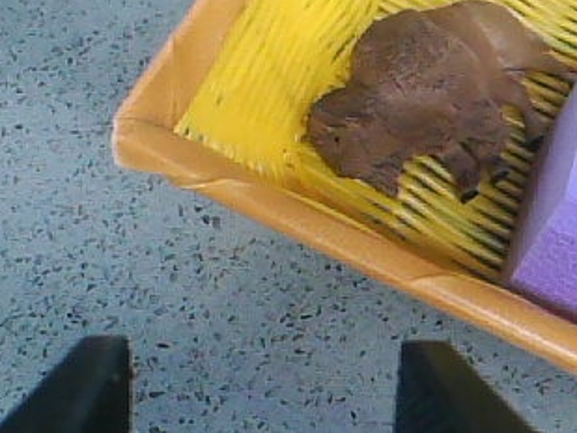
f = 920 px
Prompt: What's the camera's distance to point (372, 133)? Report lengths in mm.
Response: 269 mm

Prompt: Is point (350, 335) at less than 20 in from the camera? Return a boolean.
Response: True

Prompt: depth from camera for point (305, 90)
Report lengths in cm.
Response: 28.3 cm

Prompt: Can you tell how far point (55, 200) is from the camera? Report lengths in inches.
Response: 11.6 in

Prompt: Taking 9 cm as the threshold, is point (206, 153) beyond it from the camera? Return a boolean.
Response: True

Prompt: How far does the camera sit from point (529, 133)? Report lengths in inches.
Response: 11.4 in

